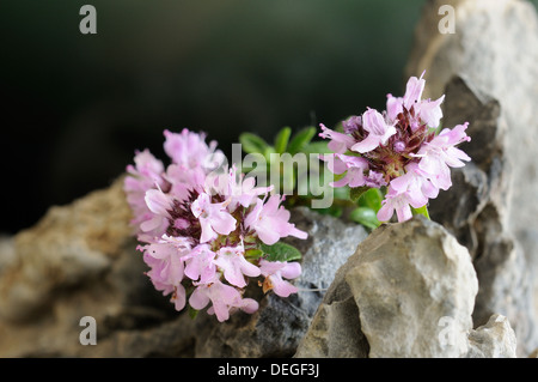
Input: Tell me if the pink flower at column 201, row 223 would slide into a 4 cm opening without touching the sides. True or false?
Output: True.
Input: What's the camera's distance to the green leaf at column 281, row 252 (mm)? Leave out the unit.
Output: 116
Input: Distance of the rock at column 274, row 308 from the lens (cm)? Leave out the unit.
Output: 11.9
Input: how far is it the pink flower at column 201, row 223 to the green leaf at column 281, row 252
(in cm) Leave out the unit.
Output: 1.5
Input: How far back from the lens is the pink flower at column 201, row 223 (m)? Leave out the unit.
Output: 0.106
